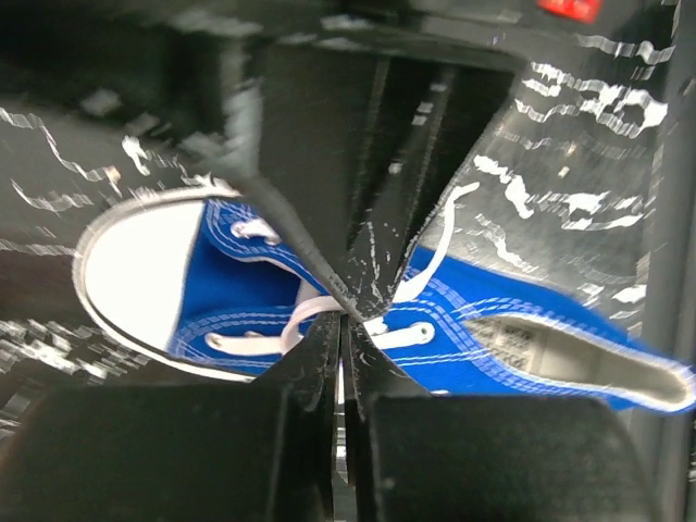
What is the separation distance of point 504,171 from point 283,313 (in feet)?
0.492

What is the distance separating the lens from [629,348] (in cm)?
15.8

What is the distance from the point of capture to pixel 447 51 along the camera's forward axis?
2.75 inches

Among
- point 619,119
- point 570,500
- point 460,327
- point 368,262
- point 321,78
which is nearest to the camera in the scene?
point 570,500

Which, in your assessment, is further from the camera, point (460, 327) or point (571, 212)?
point (571, 212)

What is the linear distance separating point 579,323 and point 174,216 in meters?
0.177

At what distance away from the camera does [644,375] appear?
0.156 metres

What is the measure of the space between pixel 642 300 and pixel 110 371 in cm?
28.9

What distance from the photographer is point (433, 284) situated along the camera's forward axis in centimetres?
16.7

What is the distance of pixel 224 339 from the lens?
17.4 cm

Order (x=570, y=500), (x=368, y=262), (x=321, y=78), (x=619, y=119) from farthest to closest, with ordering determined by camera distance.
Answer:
(x=619, y=119) > (x=368, y=262) > (x=321, y=78) > (x=570, y=500)

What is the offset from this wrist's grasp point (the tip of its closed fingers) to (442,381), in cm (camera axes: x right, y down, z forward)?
(3.9, 2.7, 1.9)

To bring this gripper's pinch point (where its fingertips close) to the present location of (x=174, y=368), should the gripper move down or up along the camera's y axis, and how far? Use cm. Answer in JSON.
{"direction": "down", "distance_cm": 3.4}

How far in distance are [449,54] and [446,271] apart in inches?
4.54

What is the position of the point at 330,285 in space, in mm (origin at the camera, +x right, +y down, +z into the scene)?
(-5, 5, 106)

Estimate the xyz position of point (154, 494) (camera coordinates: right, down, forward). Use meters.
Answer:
(-0.015, 0.018, 0.033)

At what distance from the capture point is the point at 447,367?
0.165 metres

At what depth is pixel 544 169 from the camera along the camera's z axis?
238 millimetres

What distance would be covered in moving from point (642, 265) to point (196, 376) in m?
0.251

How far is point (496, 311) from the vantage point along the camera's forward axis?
0.168m

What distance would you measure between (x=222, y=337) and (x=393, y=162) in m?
0.116

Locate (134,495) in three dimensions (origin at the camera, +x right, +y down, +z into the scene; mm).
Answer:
(-16, 17, 30)

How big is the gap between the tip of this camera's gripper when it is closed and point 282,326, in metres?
0.032

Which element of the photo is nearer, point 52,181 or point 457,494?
point 457,494

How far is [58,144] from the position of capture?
0.225m

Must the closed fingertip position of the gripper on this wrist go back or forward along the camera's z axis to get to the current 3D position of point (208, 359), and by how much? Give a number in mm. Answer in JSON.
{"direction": "forward", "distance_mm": 36}
